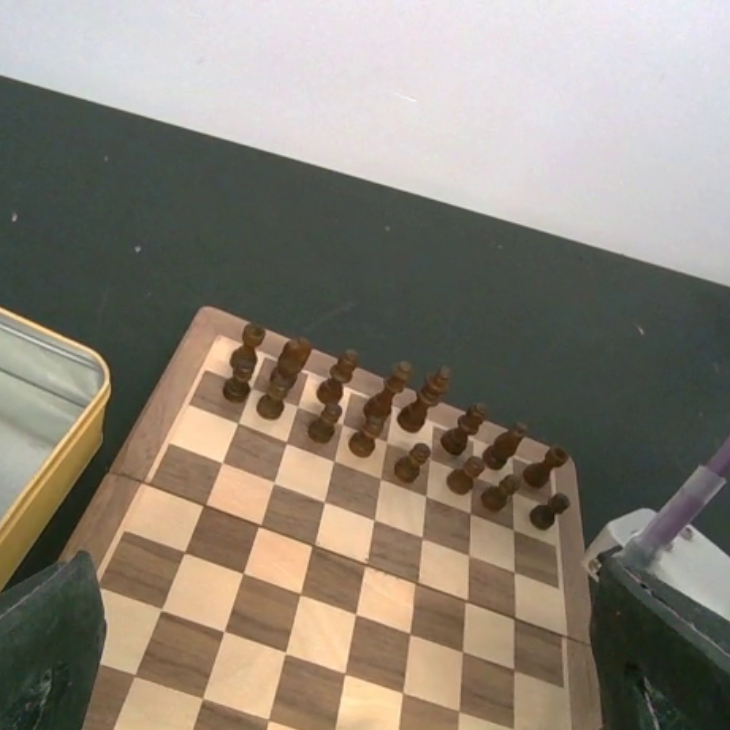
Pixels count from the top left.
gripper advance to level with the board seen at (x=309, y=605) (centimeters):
15.9
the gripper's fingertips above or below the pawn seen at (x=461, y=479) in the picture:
below
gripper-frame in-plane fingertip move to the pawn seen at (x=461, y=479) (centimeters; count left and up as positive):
[-6.8, -14.8]
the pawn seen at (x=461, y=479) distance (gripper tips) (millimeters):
300
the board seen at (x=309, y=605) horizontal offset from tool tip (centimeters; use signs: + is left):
2.1
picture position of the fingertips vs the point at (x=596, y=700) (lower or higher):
higher
